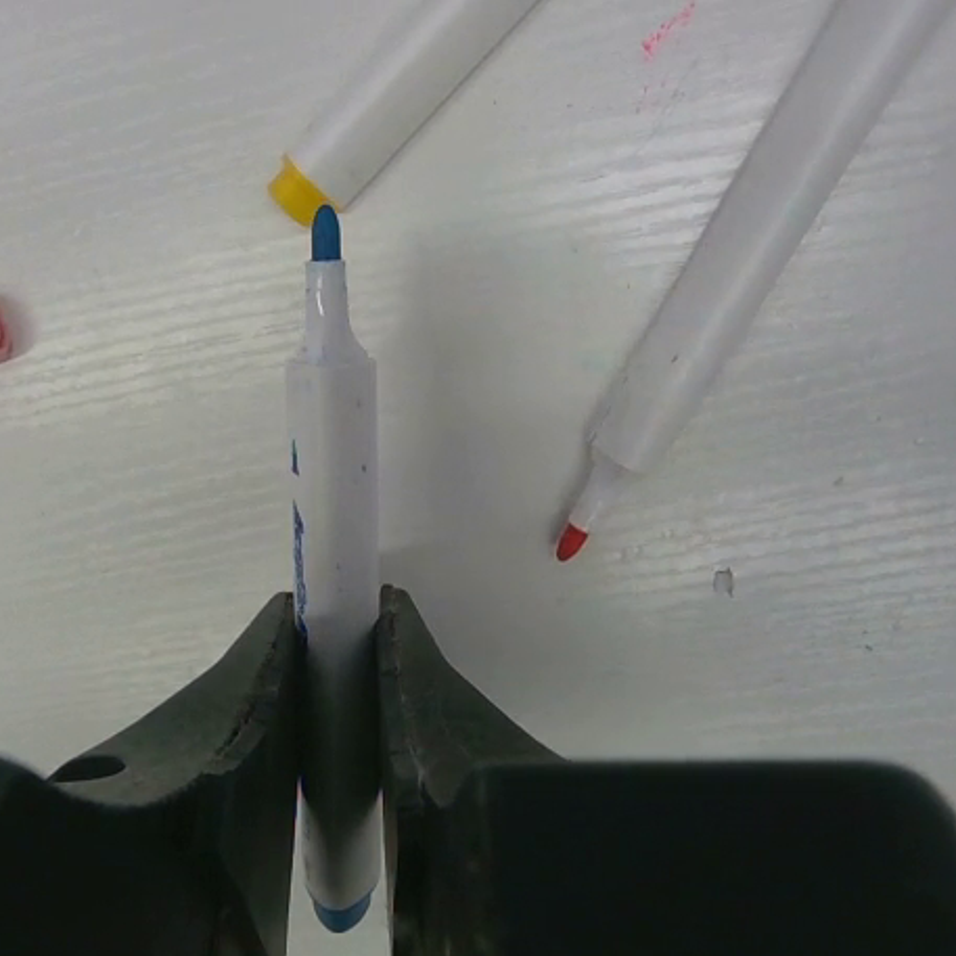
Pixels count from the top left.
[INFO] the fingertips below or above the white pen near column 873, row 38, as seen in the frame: below
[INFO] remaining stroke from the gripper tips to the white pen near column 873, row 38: 1.9 inches
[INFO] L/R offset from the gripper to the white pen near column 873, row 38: 3.1 inches right
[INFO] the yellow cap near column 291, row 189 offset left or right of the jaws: 0.3 inches left
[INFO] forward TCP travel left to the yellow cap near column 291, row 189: 1.8 inches
